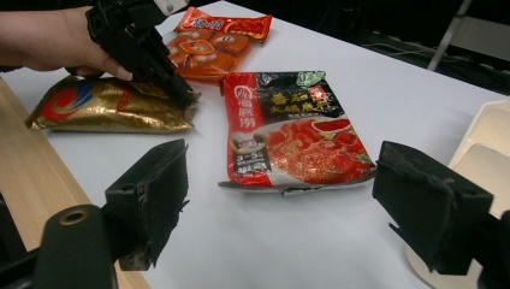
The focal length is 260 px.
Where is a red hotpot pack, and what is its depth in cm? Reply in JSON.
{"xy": [289, 129], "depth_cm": 27.3}
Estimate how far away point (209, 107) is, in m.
0.350
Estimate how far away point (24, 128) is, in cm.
33.8
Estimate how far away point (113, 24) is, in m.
0.250
